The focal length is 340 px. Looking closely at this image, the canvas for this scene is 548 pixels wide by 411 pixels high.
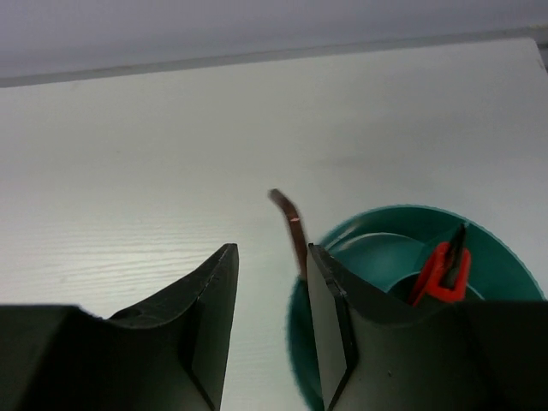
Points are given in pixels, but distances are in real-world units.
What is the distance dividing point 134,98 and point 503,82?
376 mm

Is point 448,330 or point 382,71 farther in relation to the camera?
point 382,71

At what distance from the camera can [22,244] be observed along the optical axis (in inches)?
12.38

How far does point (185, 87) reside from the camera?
1.161ft

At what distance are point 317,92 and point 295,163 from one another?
0.268 feet

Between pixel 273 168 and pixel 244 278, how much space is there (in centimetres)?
10.6

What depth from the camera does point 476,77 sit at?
0.337m

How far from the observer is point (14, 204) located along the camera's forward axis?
0.327 m

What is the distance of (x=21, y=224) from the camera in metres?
0.320

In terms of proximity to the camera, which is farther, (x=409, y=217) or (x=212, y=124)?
(x=212, y=124)

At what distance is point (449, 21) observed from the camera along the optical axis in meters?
0.353

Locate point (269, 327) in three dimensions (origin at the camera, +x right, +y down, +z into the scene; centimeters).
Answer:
(-0.1, 10.2, 28.0)

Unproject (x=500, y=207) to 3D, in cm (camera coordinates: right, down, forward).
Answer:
(20.4, 0.3, 29.7)

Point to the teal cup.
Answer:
(377, 248)

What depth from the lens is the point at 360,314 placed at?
0.228ft

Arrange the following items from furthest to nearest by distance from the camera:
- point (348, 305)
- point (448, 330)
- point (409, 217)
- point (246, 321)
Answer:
point (246, 321) > point (409, 217) > point (348, 305) > point (448, 330)

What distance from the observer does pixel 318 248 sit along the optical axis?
0.441ft

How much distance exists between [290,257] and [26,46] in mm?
348
